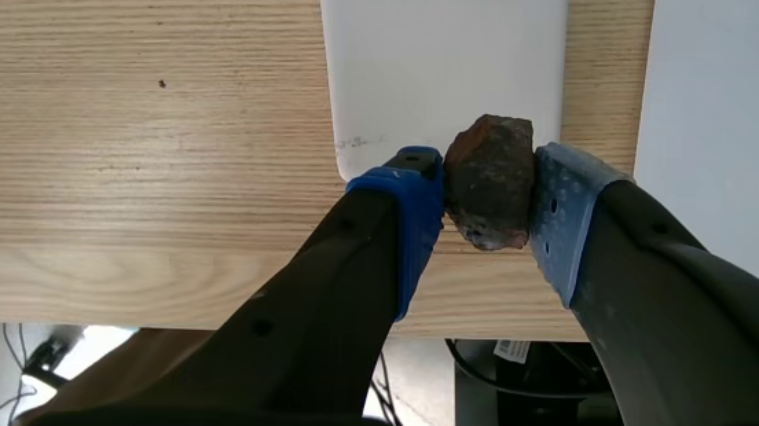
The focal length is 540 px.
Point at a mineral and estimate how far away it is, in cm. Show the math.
Location: (491, 179)
Endpoints: (490, 116), (490, 250)
Size in the image = 250 − 116 = 134 px
True size ≈ 3.3 cm
Distance from the camera = focal length × true size / size in the image = 540 × 3.3 / 134 = 13.3 cm
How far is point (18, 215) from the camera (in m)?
0.180
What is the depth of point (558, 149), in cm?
12.4
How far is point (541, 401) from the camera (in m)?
0.451
